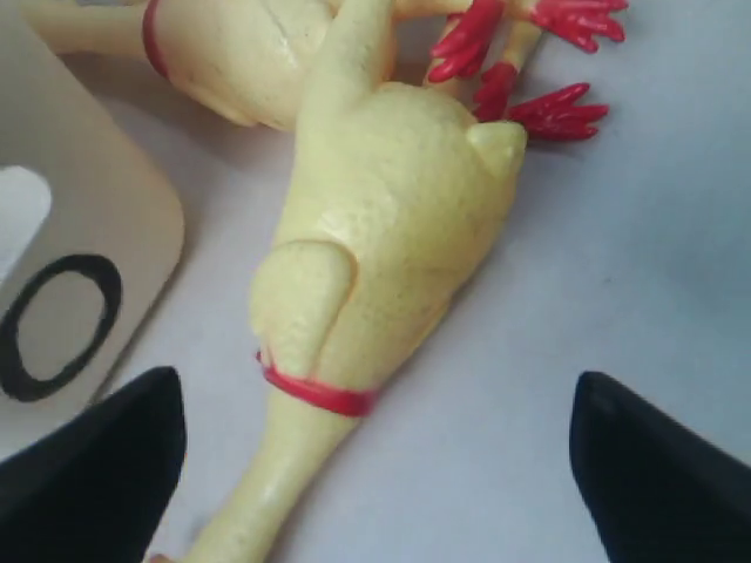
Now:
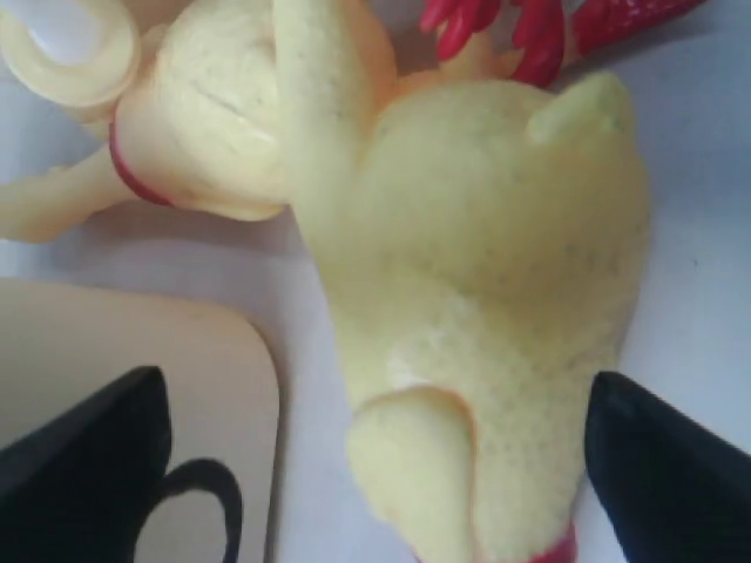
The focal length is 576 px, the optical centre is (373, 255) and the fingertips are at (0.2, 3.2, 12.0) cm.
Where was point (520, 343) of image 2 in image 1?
[406, 239]
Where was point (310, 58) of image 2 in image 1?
[361, 27]
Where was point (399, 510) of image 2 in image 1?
[278, 321]
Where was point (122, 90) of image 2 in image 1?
out of view
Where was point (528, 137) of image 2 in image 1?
[467, 136]
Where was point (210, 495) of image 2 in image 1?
[99, 291]
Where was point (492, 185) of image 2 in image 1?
[438, 144]
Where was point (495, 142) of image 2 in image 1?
[449, 125]
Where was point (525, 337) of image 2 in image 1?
[410, 236]
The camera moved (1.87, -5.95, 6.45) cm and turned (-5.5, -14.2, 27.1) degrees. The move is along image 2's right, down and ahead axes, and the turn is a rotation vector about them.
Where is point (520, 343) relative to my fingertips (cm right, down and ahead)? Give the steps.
In image 1: (406, 239)
Lens distortion: small
Without the rotation = (406, 239) rotated by (5.5, 14.2, -27.1) degrees = (525, 135)
Parallax in y = 135 − 343 = -208 px
Pixels from centre = 135 − 255 = -120 px
Depth = (focal length × move down − pixels from centre × move ahead) / parallax = (576 × (-5.95) − (-120) × 6.45) / (-208) = (-3427.2 − (-774)) / (-208) = -2653.2 / (-208) = 12.8 cm
Right of the camera = (x − centre x) × depth / focal length = (520 − 373) × 12.8 / 576 = 3.3 cm
Down from the camera = (y − centre y) × depth / focal length = (343 − 255) × 12.8 / 576 = 2.0 cm
From the fingertips = (right, down, depth) − fingertips = (3.3, 2.0, 12.8) − (0.2, 3.2, 12.0) = (3.1, -1.2, 0.8) cm
Between the fingers? maybe
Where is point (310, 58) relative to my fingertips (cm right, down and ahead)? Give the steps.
In image 1: (361, 27)
Lens distortion: small
Without the rotation = (361, 27) rotated by (5.5, 14.2, -27.1) degrees = (381, -40)
Parallax in y = -40 − 58 = -98 px
Pixels from centre = -40 − 255 = -295 px
Depth = (focal length × move down − pixels from centre × move ahead) / parallax = (576 × (-5.95) − (-295) × 6.45) / (-98) = (-3427.2 − (-1902.75)) / (-98) = -1524.45 / (-98) = 15.6 cm
Right of the camera = (x − centre x) × depth / focal length = (310 − 373) × 15.6 / 576 = -1.7 cm
Down from the camera = (y − centre y) × depth / focal length = (58 − 255) × 15.6 / 576 = -5.3 cm
From the fingertips = (right, down, depth) − fingertips = (-1.7, -5.3, 15.6) − (0.2, 3.2, 12.0) = (-1.9, -8.5, 3.6) cm
Between the fingers? no
